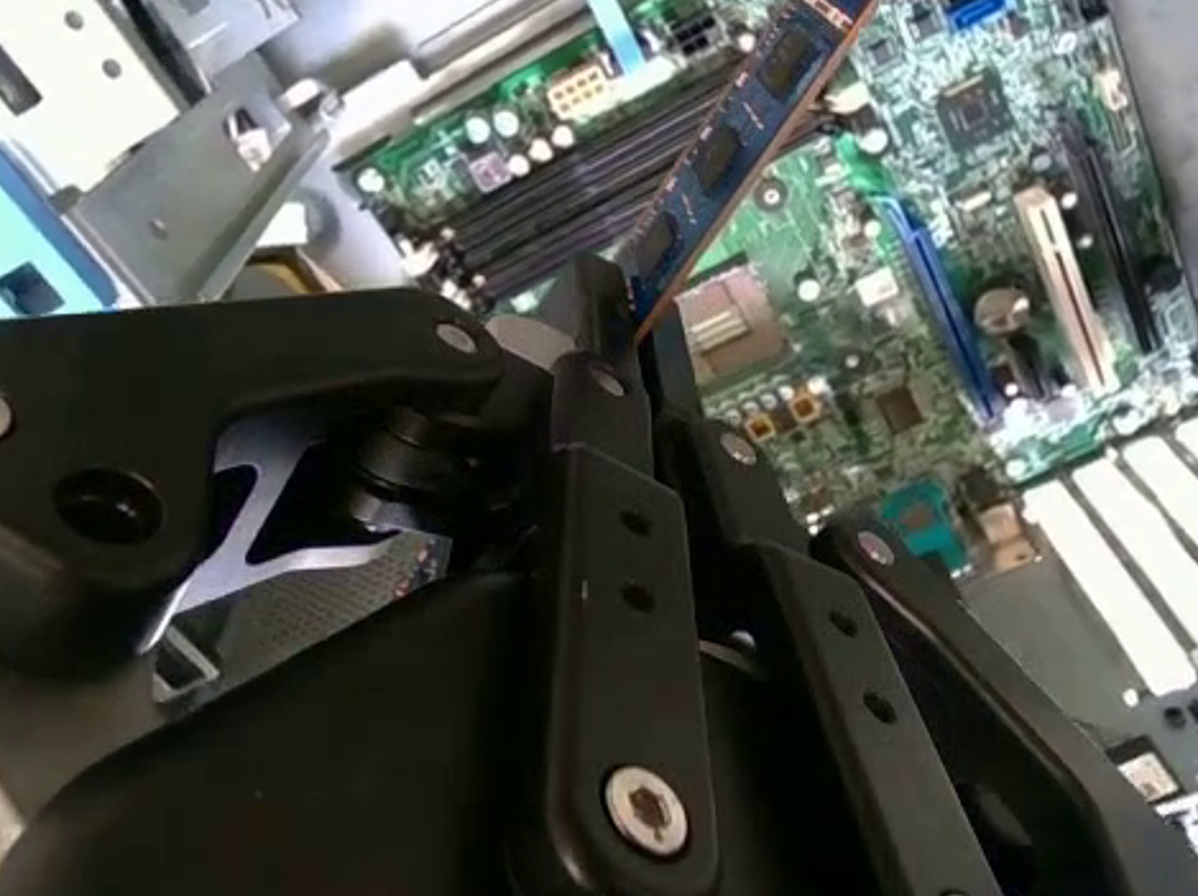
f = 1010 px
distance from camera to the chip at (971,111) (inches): 13.3
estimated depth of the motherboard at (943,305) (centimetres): 36.4
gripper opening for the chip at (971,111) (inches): 0.8
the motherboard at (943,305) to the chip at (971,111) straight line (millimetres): 69
